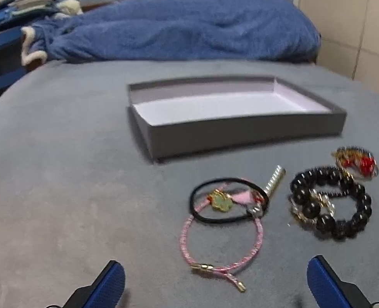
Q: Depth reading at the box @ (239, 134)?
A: Close to 25.0 centimeters.
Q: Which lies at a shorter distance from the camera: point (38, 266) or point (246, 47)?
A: That would be point (38, 266).
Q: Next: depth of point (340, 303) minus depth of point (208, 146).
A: Approximately -18.5 centimeters.
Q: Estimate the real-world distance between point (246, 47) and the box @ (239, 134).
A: About 90.5 centimeters apart.
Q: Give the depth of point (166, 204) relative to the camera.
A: Looks like 18.0 centimeters.
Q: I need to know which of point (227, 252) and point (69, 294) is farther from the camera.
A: The farther one is point (227, 252).
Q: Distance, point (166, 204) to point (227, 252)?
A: Straight line: 6.3 centimeters.
